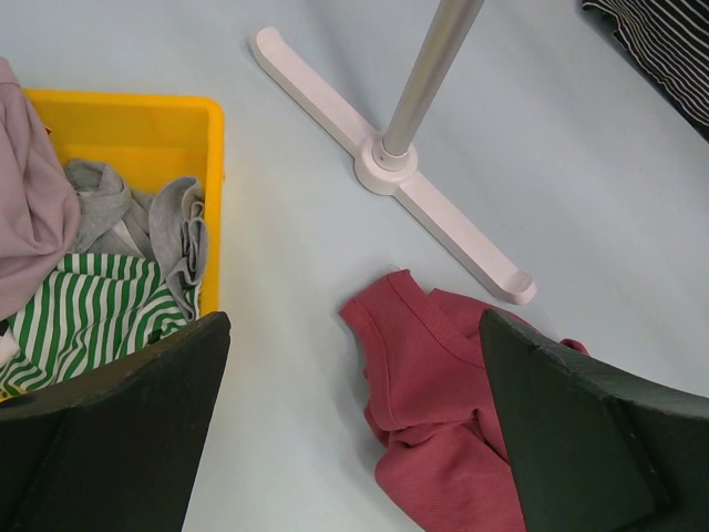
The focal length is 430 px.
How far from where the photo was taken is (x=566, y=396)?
3.46 inches

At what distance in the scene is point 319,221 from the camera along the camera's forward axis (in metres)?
0.410

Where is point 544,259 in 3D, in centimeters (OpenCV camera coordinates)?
(18.9, -1.0, 43.7)

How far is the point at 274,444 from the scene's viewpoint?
0.351m

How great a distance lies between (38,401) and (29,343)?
289 millimetres

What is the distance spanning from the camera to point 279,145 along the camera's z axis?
42.6cm

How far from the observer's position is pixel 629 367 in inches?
16.56

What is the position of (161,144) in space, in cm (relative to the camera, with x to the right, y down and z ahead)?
(-18.1, -11.5, 39.5)

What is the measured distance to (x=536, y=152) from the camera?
0.472 m

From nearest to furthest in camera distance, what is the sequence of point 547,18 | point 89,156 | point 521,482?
1. point 521,482
2. point 89,156
3. point 547,18

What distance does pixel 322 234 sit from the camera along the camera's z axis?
1.336 feet

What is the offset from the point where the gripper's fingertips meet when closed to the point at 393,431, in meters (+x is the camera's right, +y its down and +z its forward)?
(0.029, 0.106, 0.179)

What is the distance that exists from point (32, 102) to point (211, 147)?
5.50 inches

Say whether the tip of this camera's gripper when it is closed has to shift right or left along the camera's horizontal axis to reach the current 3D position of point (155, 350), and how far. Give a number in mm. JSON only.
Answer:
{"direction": "left", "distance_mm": 48}

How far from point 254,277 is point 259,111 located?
17.2 centimetres

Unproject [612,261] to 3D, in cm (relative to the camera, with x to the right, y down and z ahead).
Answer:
(26.6, -0.9, 45.0)

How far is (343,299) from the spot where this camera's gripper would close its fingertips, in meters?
0.244

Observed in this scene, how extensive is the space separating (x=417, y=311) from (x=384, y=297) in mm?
31

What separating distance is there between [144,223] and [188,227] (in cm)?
5.8

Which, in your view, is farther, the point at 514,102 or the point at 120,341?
the point at 514,102

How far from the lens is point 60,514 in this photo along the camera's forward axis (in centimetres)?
6.9

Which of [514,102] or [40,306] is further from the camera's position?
[514,102]

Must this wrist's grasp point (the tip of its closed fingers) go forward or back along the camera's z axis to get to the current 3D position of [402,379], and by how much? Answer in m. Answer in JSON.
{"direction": "forward", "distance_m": 0.177}

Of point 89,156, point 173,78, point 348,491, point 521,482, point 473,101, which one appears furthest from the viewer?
point 473,101

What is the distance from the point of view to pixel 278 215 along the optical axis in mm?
405

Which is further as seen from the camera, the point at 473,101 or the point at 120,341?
the point at 473,101

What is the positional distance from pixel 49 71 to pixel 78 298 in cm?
25.2
